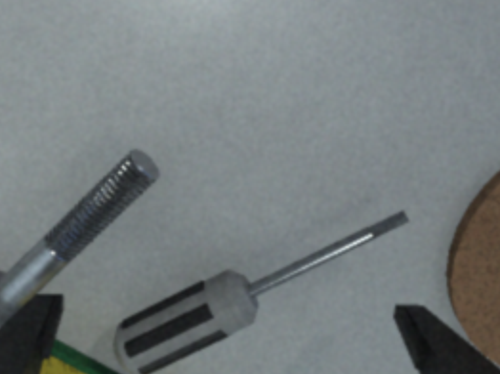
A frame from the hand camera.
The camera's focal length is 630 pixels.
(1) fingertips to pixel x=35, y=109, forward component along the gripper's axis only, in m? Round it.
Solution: 0.02 m.
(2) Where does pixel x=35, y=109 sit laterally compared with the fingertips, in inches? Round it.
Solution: Left 2 in.
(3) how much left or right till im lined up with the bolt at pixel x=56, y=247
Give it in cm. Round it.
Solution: Left 4 cm.
